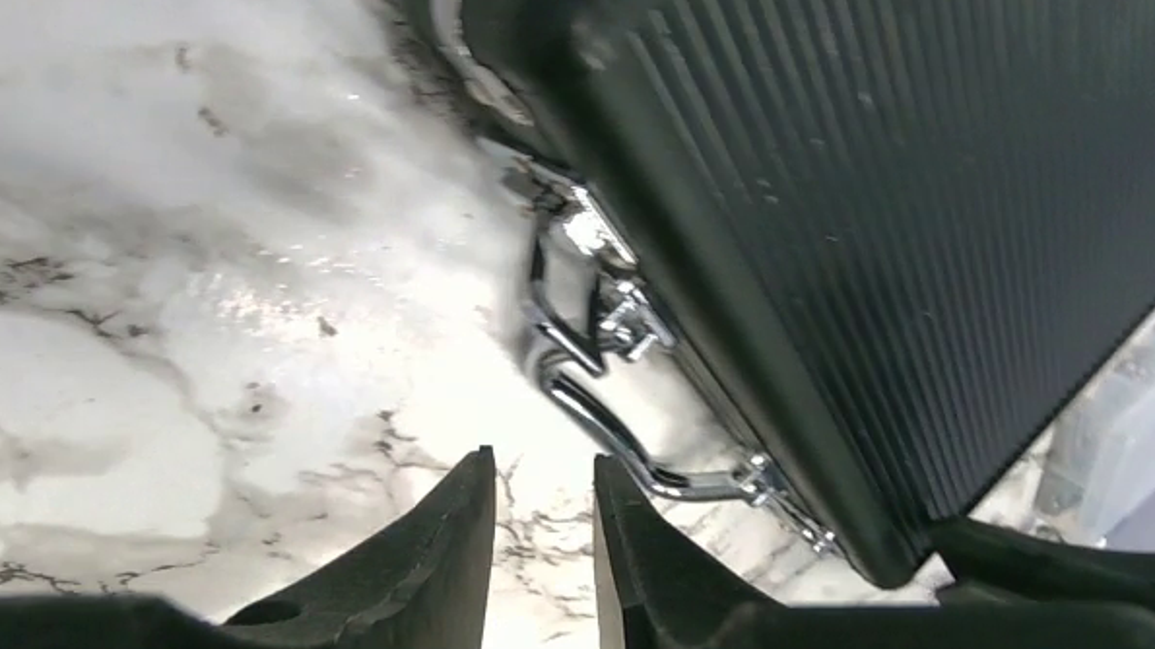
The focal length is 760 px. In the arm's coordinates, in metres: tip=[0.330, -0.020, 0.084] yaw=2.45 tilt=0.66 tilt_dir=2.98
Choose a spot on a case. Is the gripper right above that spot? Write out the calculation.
Case: pixel (874, 138)
Spot straight below the gripper: (402, 331)
Offset right in the image ≈ 0.086 m
Offset up in the image ≈ 0.052 m
Image right, in the arm's axes = (cos(yaw), sin(yaw)) = (cos(2.45), sin(2.45)) = (-0.770, 0.638)
Image up, in the arm's axes = (-sin(yaw), cos(yaw)) = (-0.638, -0.770)
Move = offset right * image right + offset up * image up = 0.086 * (-0.770, 0.638) + 0.052 * (-0.638, -0.770) = (-0.099, 0.015) m
Goal = tip + move = (0.330, -0.020) + (-0.099, 0.015) = (0.231, -0.005) m
Distance to move = sqrt((-0.099)^2 + 0.015^2) = 0.100 m
Lined up (within 0.02 m)? 0.100 >= 0.02, so no
